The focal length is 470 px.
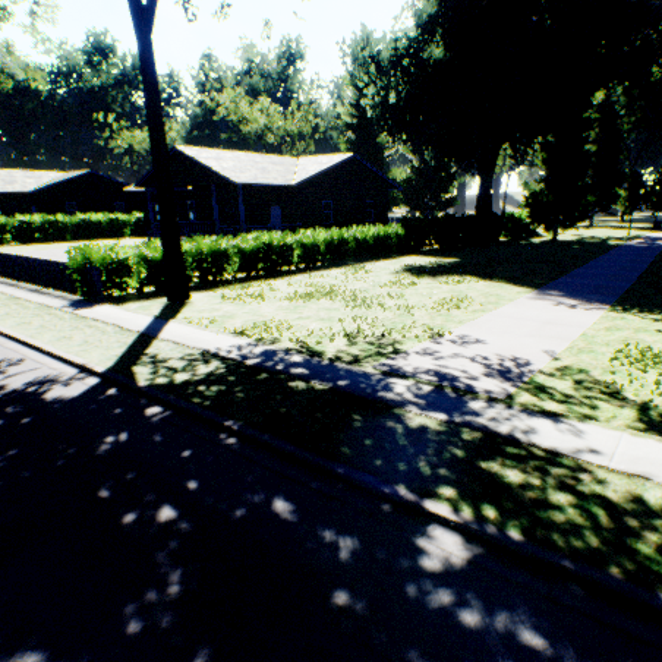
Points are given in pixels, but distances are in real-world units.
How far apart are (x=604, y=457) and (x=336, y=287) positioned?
580 inches

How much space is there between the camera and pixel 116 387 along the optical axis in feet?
31.2

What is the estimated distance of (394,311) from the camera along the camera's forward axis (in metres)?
15.2

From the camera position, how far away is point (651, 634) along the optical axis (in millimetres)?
3470

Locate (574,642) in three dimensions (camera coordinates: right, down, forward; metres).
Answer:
(1.97, 2.52, 3.47)

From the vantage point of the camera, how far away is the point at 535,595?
395 cm

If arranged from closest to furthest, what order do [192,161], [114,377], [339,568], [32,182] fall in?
[339,568] → [114,377] → [192,161] → [32,182]

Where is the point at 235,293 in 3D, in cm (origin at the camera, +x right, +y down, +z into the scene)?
(-368, -140, 1897)

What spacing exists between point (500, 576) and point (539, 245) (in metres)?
37.7

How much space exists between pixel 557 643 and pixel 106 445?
20.8 feet

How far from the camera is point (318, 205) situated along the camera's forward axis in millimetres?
33415

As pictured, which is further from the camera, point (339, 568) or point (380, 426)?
point (380, 426)

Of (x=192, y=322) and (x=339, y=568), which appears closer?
(x=339, y=568)

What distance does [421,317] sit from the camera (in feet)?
47.1

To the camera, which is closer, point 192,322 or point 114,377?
point 114,377

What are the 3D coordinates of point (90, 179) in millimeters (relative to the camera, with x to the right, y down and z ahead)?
(-25287, -15886, 53658)

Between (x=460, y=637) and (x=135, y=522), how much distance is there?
3680 mm

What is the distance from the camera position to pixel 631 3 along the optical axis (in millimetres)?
31834

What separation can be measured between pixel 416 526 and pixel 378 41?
3669 cm

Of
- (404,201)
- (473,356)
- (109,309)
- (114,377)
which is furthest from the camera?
(404,201)

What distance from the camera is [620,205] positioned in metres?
46.1

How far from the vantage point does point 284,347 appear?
37.0 ft

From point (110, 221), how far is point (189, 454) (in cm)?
4923
